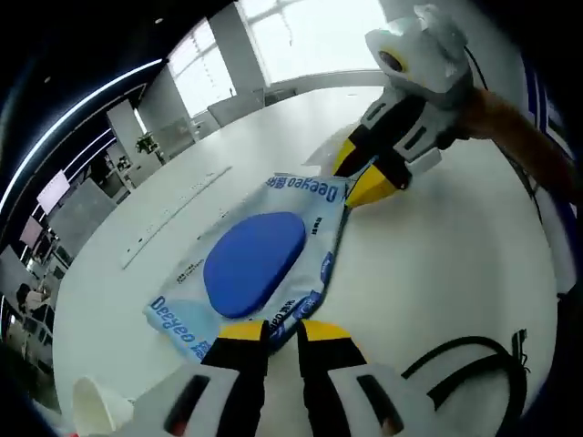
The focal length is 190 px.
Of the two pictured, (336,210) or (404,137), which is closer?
(404,137)

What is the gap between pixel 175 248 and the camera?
9.13 inches

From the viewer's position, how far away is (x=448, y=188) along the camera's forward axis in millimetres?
175

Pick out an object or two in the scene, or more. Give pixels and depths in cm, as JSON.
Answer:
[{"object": "white table", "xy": [437, 264], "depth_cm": 12.3}]

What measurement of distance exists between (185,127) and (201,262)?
2.741 metres

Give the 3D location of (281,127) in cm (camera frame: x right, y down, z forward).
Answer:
(-2.5, -31.1, 51.9)

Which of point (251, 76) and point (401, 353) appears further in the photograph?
point (251, 76)

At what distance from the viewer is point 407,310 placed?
0.356ft

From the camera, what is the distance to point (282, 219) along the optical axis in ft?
0.600

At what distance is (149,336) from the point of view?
0.459ft

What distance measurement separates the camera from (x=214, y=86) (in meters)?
2.579

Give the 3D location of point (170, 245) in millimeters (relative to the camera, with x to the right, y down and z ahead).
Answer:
(-171, 21, 240)

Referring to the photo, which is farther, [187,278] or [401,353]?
[187,278]

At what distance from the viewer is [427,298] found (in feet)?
0.356

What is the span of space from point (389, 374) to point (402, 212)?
0.536ft

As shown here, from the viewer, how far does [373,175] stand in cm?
14.4

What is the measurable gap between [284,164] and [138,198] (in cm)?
54.6

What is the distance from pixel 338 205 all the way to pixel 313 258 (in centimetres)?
5.8
